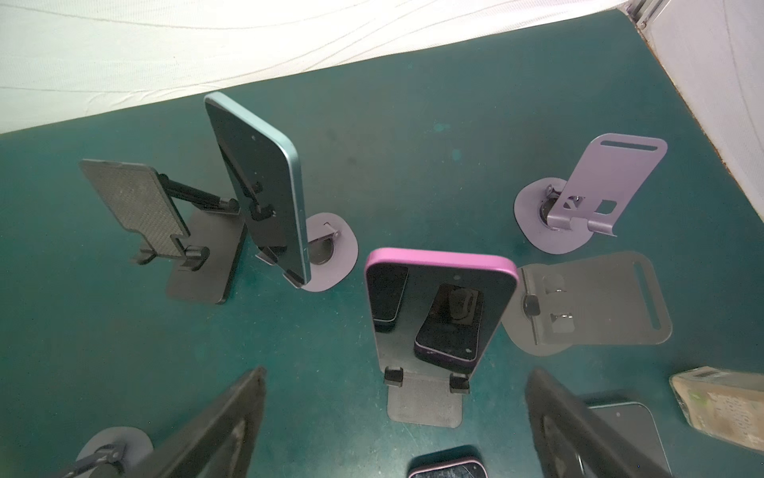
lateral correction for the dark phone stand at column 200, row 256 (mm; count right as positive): -186
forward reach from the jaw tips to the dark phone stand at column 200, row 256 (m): 0.16
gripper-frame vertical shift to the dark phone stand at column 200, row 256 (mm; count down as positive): 50
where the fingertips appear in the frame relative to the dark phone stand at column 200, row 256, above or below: below
